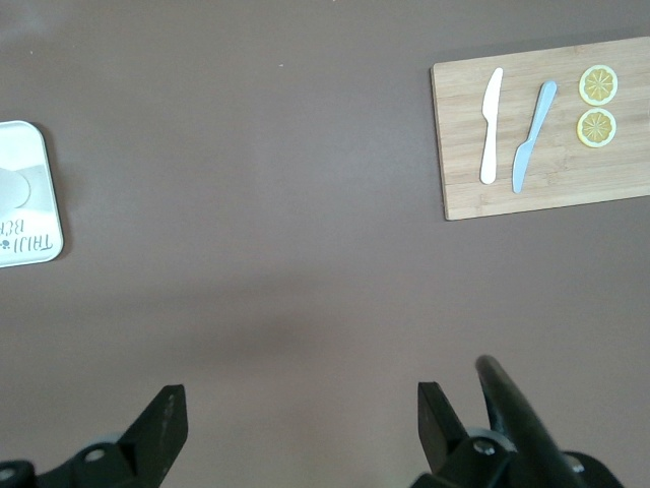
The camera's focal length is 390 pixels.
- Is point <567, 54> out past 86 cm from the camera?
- No
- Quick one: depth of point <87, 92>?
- 60.3 cm
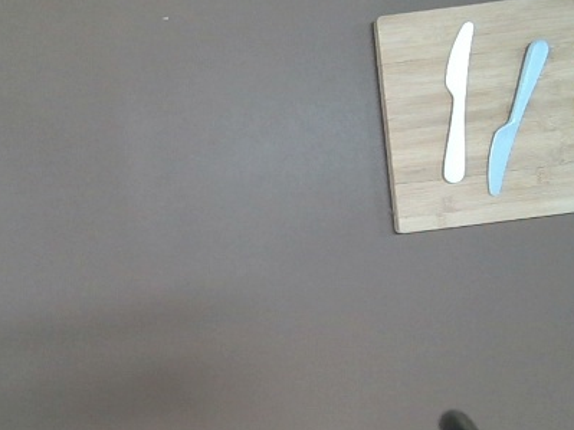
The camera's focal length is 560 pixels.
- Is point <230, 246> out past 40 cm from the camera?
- Yes
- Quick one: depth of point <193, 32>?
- 62.4 cm
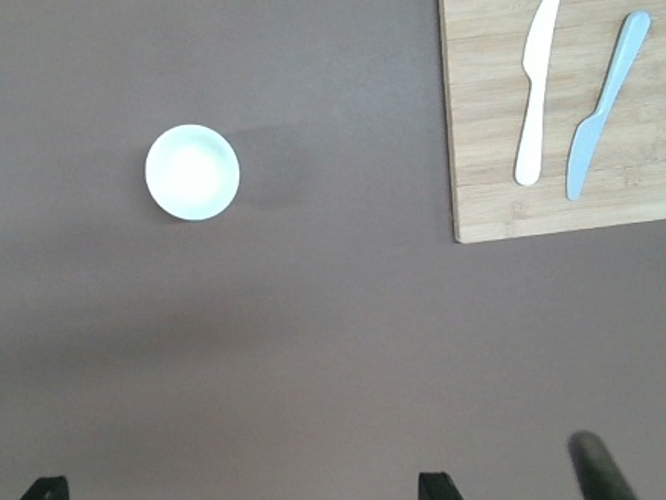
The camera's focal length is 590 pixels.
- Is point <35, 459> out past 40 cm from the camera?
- Yes
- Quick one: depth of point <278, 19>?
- 53.4 cm
